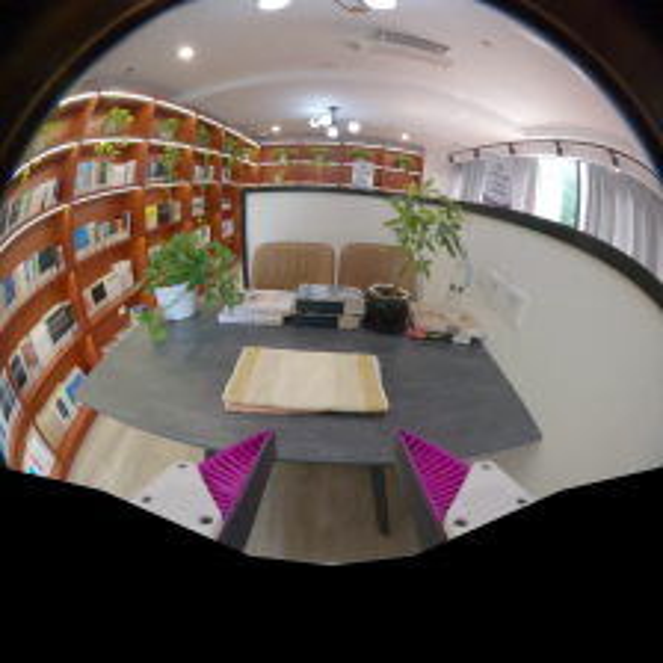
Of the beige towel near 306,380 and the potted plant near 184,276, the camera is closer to the beige towel.
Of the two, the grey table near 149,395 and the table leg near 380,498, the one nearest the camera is the grey table.
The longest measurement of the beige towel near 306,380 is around 330 mm.
